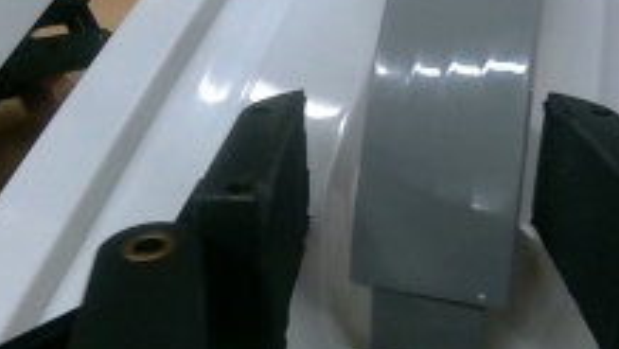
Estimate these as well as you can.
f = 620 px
Q1. Compute the depth of the spot at pixel column 197, row 95 in camera coordinates. Answer in a sentence.
A1. The scene depth at the spot at pixel column 197, row 95 is 15.3 cm.

Q2. Compute the depth of the spot at pixel column 393, row 106 in camera coordinates. Answer in a sentence.
A2. The scene depth at the spot at pixel column 393, row 106 is 9.6 cm.

Q3. Compute the depth of the spot at pixel column 41, row 171 in camera coordinates. Answer in a sentence.
A3. The scene depth at the spot at pixel column 41, row 171 is 13.9 cm.

Q4. Compute the depth of the spot at pixel column 421, row 12 in camera coordinates. Answer in a sentence.
A4. The scene depth at the spot at pixel column 421, row 12 is 9.9 cm.

